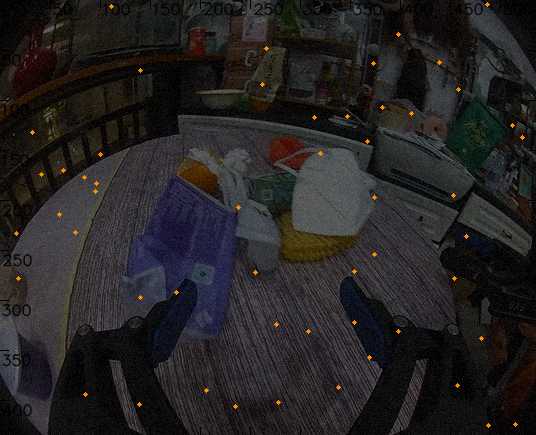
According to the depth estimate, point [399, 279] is 0.205 metres from the camera.
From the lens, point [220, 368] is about 0.128 metres away.
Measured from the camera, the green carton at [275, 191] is 0.241 metres away.
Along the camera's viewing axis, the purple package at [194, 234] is 0.207 metres out.
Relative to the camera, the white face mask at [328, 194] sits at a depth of 0.226 metres.
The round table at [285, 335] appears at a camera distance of 0.156 metres.
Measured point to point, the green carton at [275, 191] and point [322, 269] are 0.105 metres apart.
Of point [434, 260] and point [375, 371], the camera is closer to point [375, 371].
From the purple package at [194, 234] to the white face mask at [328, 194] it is 0.154 metres.
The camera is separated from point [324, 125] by 0.609 metres.
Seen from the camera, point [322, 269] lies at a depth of 0.213 metres.
